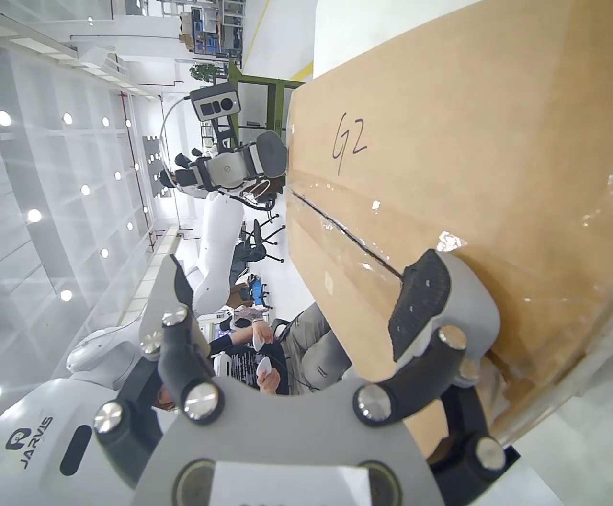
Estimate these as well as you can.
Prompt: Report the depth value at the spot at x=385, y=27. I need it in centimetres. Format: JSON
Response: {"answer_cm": 32.4}

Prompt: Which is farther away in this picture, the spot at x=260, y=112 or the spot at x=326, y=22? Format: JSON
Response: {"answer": "spot at x=260, y=112"}

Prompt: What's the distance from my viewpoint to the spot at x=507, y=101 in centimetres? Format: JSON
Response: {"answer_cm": 6.6}

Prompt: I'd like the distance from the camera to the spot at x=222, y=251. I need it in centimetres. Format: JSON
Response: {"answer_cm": 54.3}

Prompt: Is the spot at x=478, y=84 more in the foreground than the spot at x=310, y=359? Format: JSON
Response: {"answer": true}

